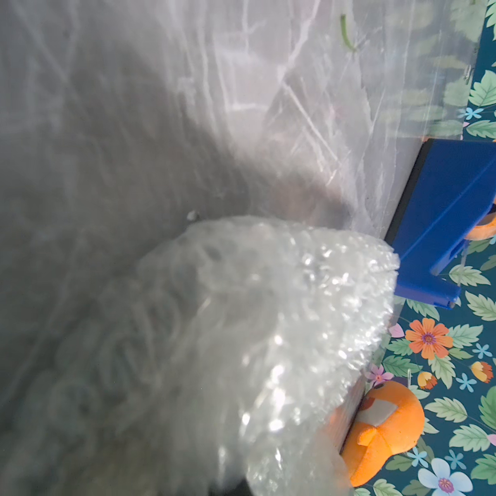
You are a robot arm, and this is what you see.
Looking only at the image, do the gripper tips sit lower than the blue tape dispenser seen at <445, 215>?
Yes.
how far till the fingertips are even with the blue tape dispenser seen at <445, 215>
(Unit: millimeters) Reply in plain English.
Depth-wise, along the approach, the blue tape dispenser seen at <445, 215> lies in front of the fingers by 183 mm.
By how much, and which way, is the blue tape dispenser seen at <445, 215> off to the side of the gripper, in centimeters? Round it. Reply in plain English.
Seen from the wrist camera, the blue tape dispenser seen at <445, 215> is offset from the fingertips by 22 cm to the right.
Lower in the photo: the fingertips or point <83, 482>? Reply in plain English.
In the photo, point <83, 482> appears lower than the fingertips.
